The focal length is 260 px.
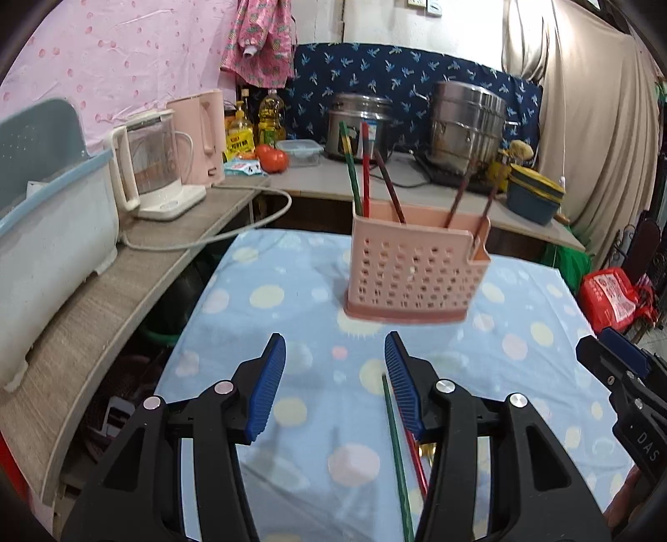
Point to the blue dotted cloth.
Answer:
(267, 334)

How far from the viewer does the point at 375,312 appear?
340 millimetres

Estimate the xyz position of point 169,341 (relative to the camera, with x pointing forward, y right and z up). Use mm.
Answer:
(463, -358, -155)

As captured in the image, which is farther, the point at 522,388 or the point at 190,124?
the point at 190,124

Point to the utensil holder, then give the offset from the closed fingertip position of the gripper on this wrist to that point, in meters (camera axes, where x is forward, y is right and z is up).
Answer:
(411,271), offset (0.166, 0.092, 0.034)

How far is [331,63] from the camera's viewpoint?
2.807ft

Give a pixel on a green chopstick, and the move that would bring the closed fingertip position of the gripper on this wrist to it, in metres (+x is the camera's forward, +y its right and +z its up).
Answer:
[350,167], offset (0.155, 0.020, 0.157)

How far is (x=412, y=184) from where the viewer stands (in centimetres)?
74.4

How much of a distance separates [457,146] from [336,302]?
26.46 inches

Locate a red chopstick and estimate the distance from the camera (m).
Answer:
(417,463), 0.188 m

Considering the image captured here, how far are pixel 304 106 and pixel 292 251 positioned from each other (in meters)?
0.92

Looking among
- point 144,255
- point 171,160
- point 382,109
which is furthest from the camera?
point 382,109

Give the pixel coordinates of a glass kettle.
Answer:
[152, 167]

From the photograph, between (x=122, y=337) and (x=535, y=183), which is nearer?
(x=122, y=337)

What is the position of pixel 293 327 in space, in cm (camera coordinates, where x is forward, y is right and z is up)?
(33.0, -5.3, -7.4)

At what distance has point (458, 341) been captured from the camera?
31.3cm

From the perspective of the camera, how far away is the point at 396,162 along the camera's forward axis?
0.96 metres

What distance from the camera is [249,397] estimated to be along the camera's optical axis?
2.92 inches

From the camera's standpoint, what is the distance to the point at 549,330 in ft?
1.05

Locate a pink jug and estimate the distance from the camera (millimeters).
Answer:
(200,138), 481 millimeters

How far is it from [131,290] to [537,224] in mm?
1044

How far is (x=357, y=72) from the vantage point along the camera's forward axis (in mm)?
868

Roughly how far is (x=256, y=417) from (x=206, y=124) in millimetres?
610
